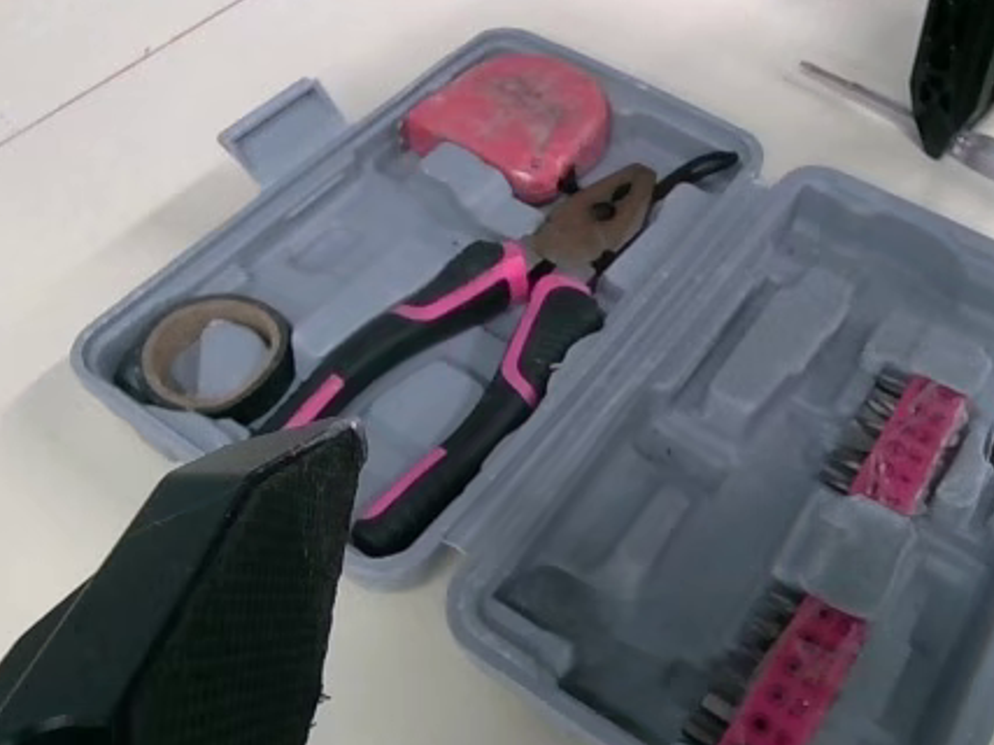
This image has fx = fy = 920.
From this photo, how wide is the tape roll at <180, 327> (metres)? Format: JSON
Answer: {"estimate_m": 0.043}
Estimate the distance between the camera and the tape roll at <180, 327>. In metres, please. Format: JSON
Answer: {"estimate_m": 0.263}
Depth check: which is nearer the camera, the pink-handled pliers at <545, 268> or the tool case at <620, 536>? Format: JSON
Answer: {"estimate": "tool case"}
